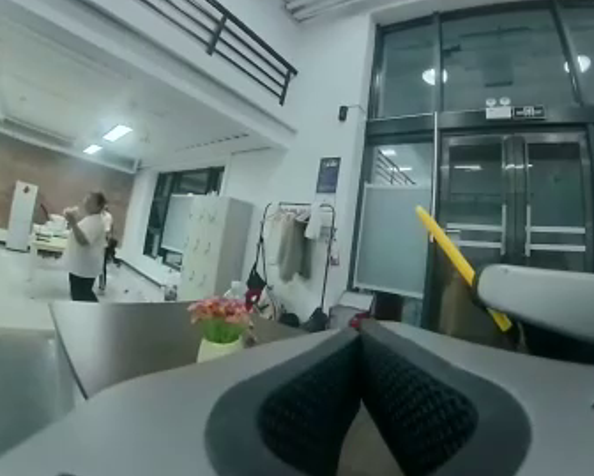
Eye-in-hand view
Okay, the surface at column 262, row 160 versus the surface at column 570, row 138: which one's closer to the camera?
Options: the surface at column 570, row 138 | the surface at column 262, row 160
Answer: the surface at column 570, row 138
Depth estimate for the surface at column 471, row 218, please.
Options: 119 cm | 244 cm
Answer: 244 cm
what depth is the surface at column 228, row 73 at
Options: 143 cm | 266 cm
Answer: 266 cm
